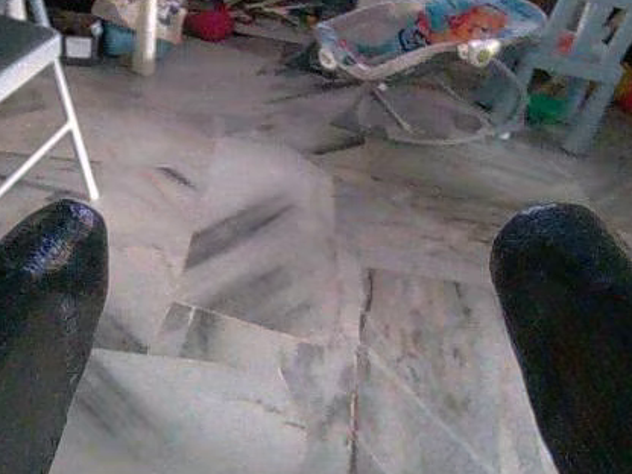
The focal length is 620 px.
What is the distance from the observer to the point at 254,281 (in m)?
1.224

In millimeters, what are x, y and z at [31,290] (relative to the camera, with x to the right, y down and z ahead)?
(-34, 6, 71)

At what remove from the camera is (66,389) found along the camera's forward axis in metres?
0.084

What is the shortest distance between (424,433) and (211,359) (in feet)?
1.210

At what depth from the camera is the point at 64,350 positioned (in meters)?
0.079

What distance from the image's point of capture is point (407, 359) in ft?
3.772

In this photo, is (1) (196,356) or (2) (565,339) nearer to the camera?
(2) (565,339)

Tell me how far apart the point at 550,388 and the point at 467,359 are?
113.8 cm

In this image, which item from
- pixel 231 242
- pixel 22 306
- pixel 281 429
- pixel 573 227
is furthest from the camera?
pixel 231 242

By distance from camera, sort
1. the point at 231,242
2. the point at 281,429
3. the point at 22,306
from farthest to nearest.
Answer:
1. the point at 231,242
2. the point at 281,429
3. the point at 22,306

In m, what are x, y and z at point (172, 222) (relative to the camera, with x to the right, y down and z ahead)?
(-0.313, -0.031, 1.315)

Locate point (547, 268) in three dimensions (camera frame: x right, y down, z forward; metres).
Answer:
(0.033, 0.004, 0.091)

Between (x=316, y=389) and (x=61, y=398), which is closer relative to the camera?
(x=61, y=398)

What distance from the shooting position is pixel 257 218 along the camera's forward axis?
1.386 metres

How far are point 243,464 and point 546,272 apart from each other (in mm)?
902

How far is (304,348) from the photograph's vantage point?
43.87 inches

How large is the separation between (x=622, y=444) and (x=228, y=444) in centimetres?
92.4

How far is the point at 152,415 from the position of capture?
94.4 cm

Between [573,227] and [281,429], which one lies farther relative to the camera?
[281,429]

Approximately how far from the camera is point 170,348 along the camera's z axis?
104.8 centimetres

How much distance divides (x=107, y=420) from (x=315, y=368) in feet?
1.181

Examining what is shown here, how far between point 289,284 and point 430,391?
0.332m

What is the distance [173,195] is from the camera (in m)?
1.389
